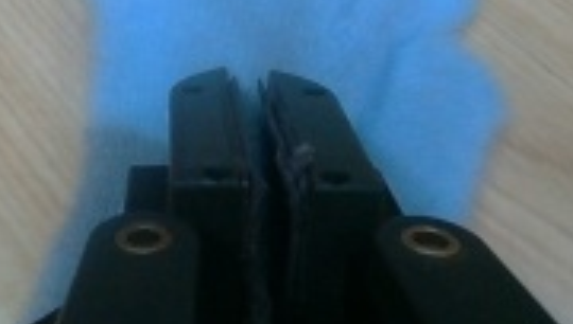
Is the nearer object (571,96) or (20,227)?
(20,227)

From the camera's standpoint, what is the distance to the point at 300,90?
9.5cm

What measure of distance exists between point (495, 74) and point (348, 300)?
72mm

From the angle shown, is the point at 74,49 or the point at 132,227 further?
the point at 74,49

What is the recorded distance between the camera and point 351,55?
112 millimetres

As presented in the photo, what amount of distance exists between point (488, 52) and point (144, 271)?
3.72 inches

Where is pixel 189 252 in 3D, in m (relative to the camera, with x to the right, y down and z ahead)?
(-0.010, 0.009, 0.068)

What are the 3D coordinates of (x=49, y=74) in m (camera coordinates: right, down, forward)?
(-0.045, -0.016, 0.125)

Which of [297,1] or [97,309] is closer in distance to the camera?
[97,309]

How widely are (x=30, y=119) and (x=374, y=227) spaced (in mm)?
73

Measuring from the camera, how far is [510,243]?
0.410ft

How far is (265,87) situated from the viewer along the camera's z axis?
3.91 inches

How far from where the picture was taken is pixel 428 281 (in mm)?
67

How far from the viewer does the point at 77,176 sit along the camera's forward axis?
116 millimetres

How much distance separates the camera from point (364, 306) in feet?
0.24

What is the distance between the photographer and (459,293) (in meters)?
0.07

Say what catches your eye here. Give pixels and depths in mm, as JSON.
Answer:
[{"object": "blue glove", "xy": [268, 7], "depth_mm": 115}]
